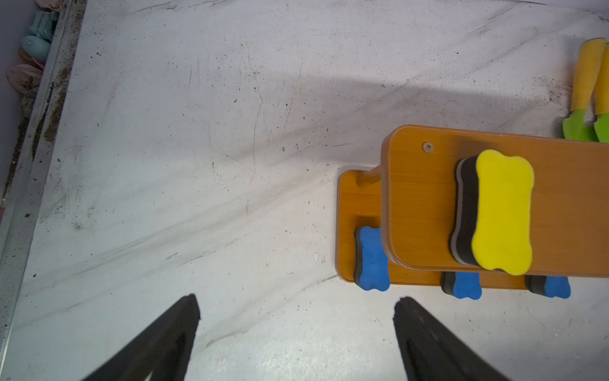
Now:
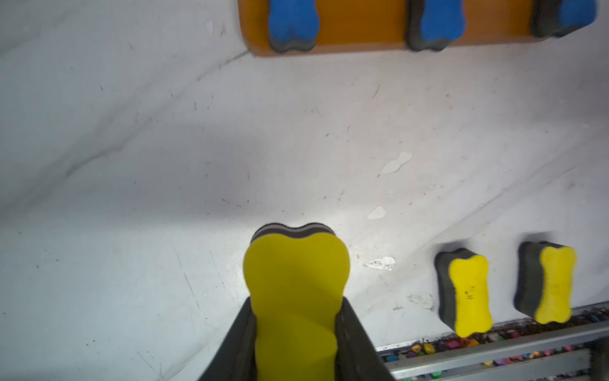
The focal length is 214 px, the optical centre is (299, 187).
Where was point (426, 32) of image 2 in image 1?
[456, 292]
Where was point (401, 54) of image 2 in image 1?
[437, 289]
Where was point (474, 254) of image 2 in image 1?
out of view
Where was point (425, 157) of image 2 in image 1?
hidden
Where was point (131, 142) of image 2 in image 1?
[252, 328]
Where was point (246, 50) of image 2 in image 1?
[336, 274]
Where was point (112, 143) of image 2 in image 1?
[240, 327]
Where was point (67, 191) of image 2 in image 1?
[203, 358]
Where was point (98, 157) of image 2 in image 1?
[229, 336]
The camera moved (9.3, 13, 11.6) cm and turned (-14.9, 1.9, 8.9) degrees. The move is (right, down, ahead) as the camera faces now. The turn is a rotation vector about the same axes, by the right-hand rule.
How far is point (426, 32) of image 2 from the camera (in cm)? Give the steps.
In image 1: (456, 292)
Lens distortion: small, but non-square pixels can throw off triangulation
Estimated depth ≈ 16.6 cm
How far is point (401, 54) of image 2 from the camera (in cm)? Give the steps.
In image 1: (437, 289)
Lens distortion: small, but non-square pixels can throw off triangulation
Estimated depth ≈ 19.2 cm
